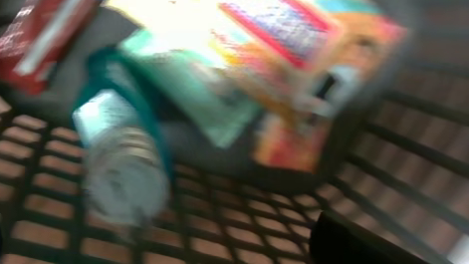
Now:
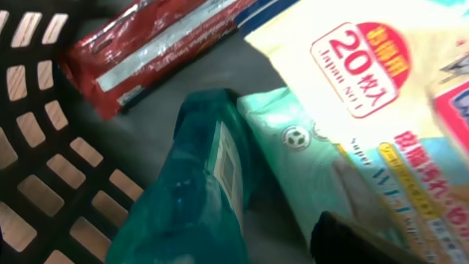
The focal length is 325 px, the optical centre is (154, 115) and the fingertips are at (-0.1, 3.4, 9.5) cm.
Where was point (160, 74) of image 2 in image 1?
[63, 47]
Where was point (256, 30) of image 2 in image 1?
out of view
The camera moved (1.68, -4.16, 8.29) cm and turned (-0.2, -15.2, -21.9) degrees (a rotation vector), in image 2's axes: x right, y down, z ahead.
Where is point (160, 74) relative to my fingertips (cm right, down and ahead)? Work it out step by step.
Match in image 1: (63, 47)
Lens distortion: small
Without the rotation = (63, 47) rotated by (0.2, 15.2, 21.9) degrees = (180, 35)
Parallax in y = 35 - 74 = -39 px
Pixels from centre = 35 - 115 = -80 px
Depth = (focal length · move down - pixels from centre · move ahead) / parallax = (325 · (-4.16) - (-80) · 8.29) / (-39) = (-1352 - (-663.2)) / (-39) = -688.8 / (-39) = 17.7 cm
Right of the camera = (x - centre x) · depth / focal length = (160 - 154) · 17.7 / 325 = 0.3 cm
Down from the camera = (y - centre y) · depth / focal length = (74 - 115) · 17.7 / 325 = -2.2 cm
From the fingertips = (right, down, depth) - fingertips = (0.3, -2.2, 17.7) - (-0.1, 3.4, 9.5) = (0.4, -5.6, 8.2) cm
Is that point where the fingertips would close? no
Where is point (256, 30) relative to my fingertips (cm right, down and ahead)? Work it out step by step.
Match in image 1: out of view, so can't triangulate
Depth ≈ 15.0 cm
Right of the camera = (x - centre x) · depth / focal length = (256 - 154) · 15.0 / 325 = 4.7 cm
Down from the camera = (y - centre y) · depth / focal length = (30 - 115) · 15.0 / 325 = -3.9 cm
From the fingertips = (right, down, depth) - fingertips = (4.7, -3.9, 15.0) - (-0.1, 3.4, 9.5) = (4.8, -7.3, 5.5) cm
Is that point where the fingertips would close? no
